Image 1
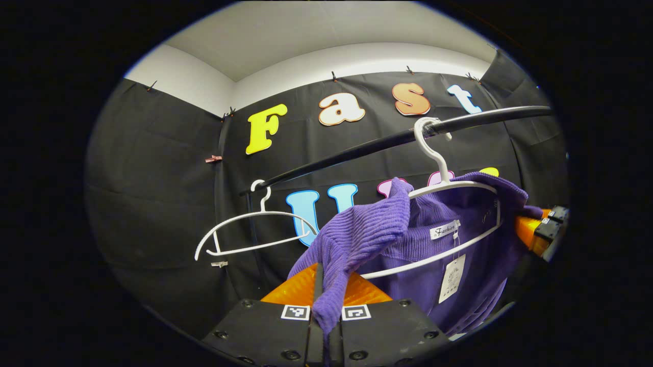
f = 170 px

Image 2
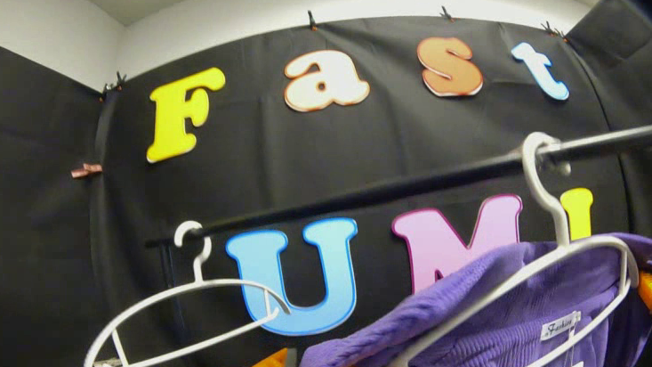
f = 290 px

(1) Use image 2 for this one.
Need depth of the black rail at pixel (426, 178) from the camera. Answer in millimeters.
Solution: 226
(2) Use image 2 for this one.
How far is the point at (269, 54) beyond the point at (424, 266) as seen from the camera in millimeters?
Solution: 234
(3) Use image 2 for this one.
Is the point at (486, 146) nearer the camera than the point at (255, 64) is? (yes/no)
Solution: yes
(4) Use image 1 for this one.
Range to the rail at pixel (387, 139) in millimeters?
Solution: 212
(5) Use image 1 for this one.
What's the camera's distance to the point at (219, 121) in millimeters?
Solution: 978
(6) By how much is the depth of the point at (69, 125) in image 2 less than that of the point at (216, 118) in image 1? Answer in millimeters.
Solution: 250
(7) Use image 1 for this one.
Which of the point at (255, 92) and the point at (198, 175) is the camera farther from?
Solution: point at (255, 92)
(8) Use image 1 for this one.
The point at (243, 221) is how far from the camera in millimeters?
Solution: 808
